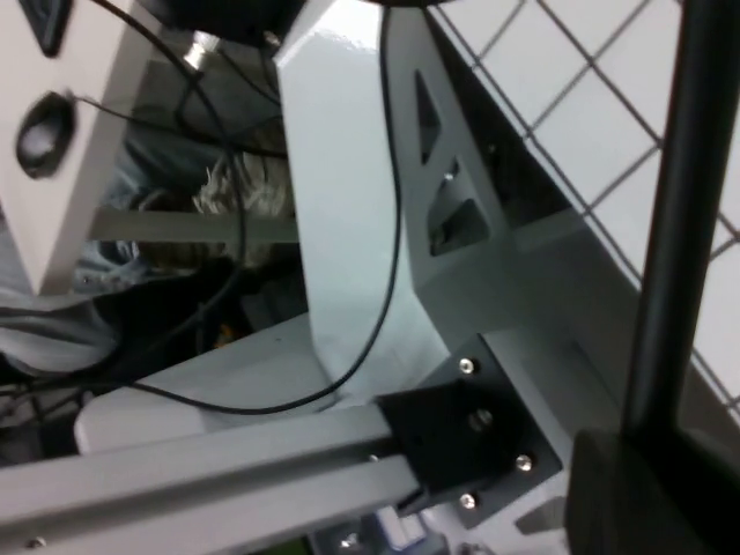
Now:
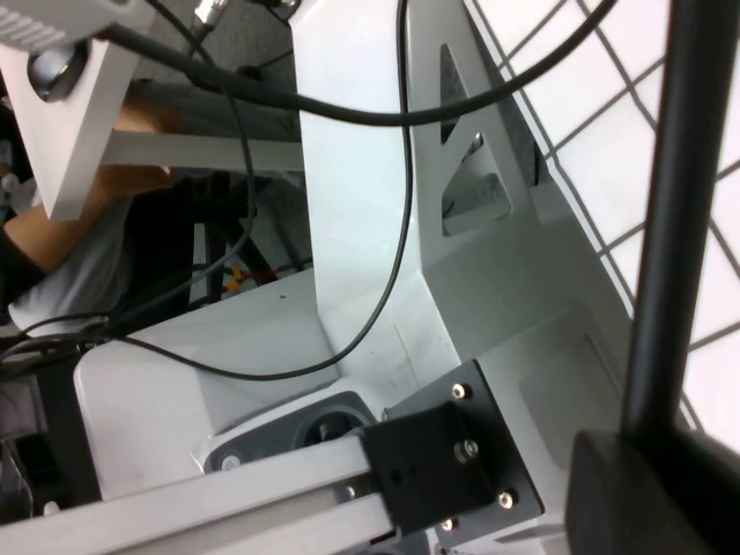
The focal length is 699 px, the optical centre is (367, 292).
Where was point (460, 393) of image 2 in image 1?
[469, 367]
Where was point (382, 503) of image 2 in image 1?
[406, 463]
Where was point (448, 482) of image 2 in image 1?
[466, 448]
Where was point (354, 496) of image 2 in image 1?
[378, 459]
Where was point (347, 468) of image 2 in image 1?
[368, 431]
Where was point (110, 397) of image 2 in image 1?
[112, 444]
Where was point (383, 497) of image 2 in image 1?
[407, 458]
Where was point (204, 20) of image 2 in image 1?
[195, 66]
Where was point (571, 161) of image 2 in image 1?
[547, 135]
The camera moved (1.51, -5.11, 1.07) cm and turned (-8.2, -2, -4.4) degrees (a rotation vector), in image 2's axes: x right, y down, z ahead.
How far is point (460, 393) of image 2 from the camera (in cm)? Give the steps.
Match in image 1: (469, 367)
Lens distortion: small
Corrected for the turn = (469, 367) rotated by (8.2, 2, 4.4) degrees = (491, 275)
Disparity in y = 275 - 393 = -118 px
Pixels from centre = 275 - 292 = -17 px
Depth = (focal length * move down - pixels from centre * move ahead) / disparity = (699 * (-5.11) - (-17) * 1.07) / (-118) = (-3571.89 - (-18.19)) / (-118) = -3553.7 / (-118) = 30.1 cm
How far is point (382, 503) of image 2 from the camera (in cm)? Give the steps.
Match in image 1: (406, 463)
Lens distortion: small
Corrected for the turn = (406, 463) rotated by (8.2, 2, 4.4) degrees = (420, 364)
Disparity in y = 364 - 503 = -139 px
Pixels from centre = 364 - 292 = 72 px
Depth = (focal length * move down - pixels from centre * move ahead) / disparity = (699 * (-5.11) - 72 * 1.07) / (-139) = (-3571.89 - 77.04) / (-139) = -3648.93 / (-139) = 26.3 cm
